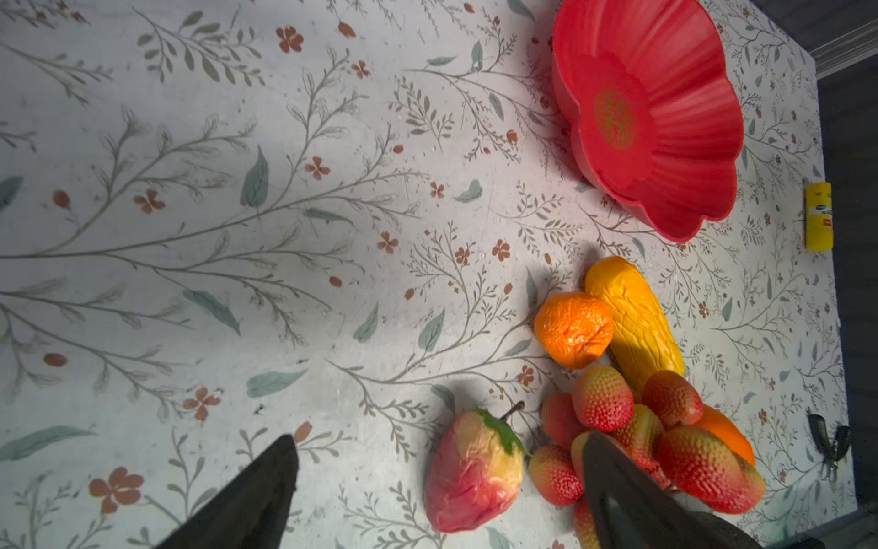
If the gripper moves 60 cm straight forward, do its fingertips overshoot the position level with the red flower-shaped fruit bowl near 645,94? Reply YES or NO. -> YES.
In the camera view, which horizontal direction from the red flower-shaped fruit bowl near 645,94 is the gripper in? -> left
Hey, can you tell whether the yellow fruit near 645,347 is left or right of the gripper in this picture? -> right
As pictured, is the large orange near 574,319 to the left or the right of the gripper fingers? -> right
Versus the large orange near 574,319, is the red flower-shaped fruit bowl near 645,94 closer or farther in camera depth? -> farther
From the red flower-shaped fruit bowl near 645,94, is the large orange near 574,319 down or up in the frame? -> down
